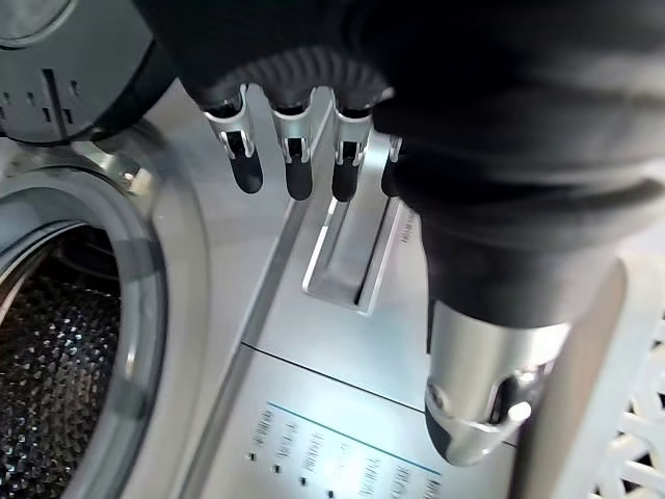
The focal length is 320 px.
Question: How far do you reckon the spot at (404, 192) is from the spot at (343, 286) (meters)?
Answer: Around 0.132 m.

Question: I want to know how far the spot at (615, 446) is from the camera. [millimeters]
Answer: The camera is 139 mm from the spot at (615, 446).

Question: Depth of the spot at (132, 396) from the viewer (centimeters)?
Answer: Roughly 20.4 cm.

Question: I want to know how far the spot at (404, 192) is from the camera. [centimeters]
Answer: Roughly 6.8 cm.

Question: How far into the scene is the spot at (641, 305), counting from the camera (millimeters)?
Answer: Estimated at 139 mm.

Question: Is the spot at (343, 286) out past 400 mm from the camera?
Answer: No.

